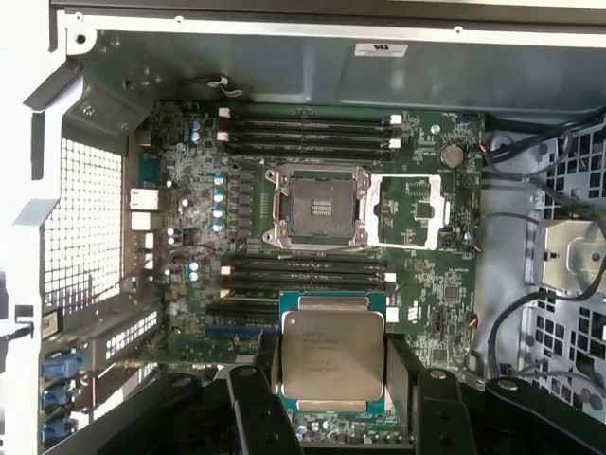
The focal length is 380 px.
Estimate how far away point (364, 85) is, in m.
0.29
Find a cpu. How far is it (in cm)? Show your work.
Pixel: (331, 354)
Edges: (329, 410), (331, 294)
Size in the image = √((331 − 329)² + (410 − 294)²) = 116 px
Physical size ≈ 4.9 cm
Distance from the camera = focal length × physical size / size in the image = 380 × 4.9 / 116 = 16.1 cm
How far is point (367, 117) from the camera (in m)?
0.33
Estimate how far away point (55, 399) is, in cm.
22.3
